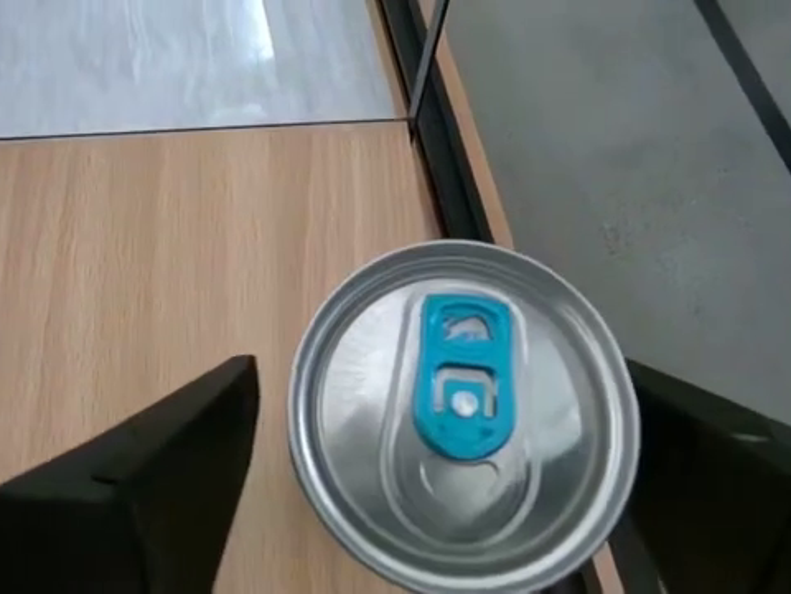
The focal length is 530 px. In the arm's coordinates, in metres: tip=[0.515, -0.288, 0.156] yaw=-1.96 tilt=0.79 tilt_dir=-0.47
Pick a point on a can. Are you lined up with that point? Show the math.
Can: at (463, 406)
Going straight down, the gripper lands at: (415, 386)
Gap right in the picture ≈ 0.001 m
Gap up in the picture ≈ -0.011 m
Picture right, in the arm's axes = (cos(yaw), sin(yaw)) = (cos(-1.96), sin(-1.96)) = (-0.379, -0.925)
Picture up, in the arm's axes = (-sin(yaw), cos(yaw)) = (0.925, -0.379)
Move = gap right × picture right + gap up × picture up = 0.001 × (-0.379, -0.925) + (-0.011) × (0.925, -0.379) = (-0.011, 0.003) m
Target = tip + move = (0.515, -0.288) + (-0.011, 0.003) = (0.504, -0.285) m
Distance to move = √((-0.011)² + 0.003²) = 0.011 m
Lined up (within 0.02 m)? 0.011 < 0.02, so yes
